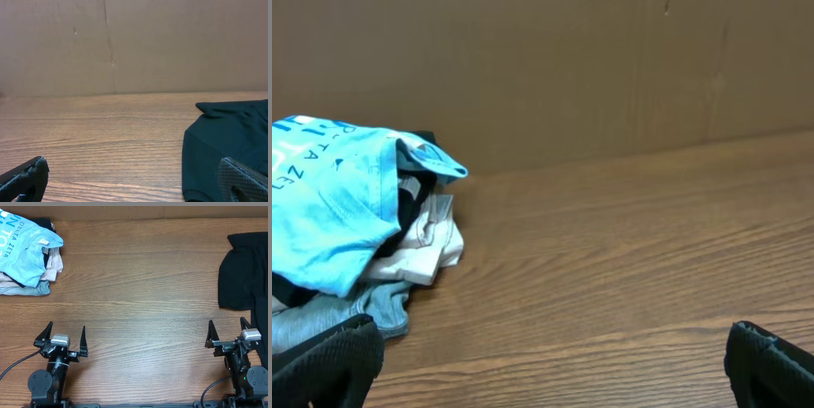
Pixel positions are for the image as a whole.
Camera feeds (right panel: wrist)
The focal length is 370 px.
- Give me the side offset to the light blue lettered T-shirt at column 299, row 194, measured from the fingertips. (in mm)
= left: 230
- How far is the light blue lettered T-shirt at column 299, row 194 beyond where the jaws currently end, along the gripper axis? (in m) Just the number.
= 0.227
